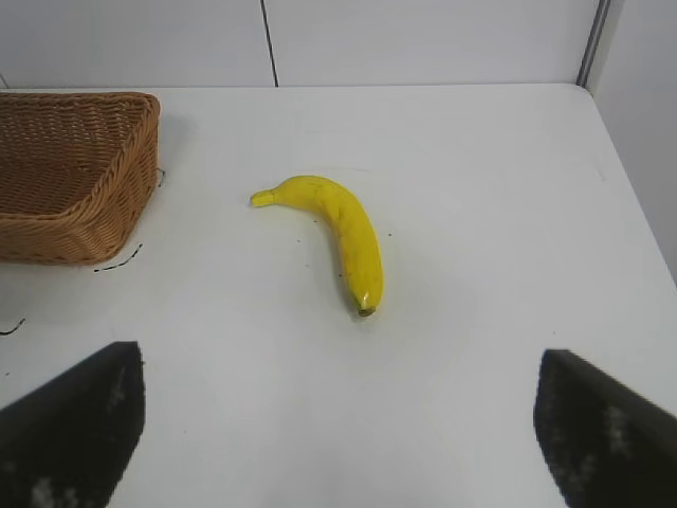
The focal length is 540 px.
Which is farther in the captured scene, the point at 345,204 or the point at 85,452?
the point at 345,204

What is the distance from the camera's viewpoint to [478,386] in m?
0.385

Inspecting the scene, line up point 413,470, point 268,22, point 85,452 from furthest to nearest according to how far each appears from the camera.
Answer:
point 268,22
point 413,470
point 85,452

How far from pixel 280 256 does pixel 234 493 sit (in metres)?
0.203

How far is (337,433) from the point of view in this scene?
0.366 meters

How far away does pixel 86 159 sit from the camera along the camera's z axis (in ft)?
1.941

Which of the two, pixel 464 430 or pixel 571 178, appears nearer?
pixel 464 430

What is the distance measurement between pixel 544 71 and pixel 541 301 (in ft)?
1.209

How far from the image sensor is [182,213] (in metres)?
0.530

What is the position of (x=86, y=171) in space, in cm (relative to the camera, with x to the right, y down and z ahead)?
(-27.5, -7.6, 58.9)

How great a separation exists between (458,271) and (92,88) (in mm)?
568

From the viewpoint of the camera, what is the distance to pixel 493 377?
1.279 feet

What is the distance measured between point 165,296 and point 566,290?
33.0cm

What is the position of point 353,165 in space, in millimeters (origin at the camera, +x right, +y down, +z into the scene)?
(13, -81, 573)

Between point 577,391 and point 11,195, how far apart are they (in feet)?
1.985

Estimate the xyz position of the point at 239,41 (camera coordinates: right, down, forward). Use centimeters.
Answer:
(-12.7, -24.8, 67.6)

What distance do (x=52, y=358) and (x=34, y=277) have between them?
0.311 feet

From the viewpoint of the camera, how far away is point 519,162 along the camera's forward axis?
56.3cm

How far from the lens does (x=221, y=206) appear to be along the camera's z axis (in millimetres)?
535

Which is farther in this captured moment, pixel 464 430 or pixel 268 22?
pixel 268 22

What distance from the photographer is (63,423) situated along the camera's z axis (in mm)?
89

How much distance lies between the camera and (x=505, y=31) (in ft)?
2.118

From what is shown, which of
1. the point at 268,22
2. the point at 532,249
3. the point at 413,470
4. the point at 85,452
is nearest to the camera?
the point at 85,452
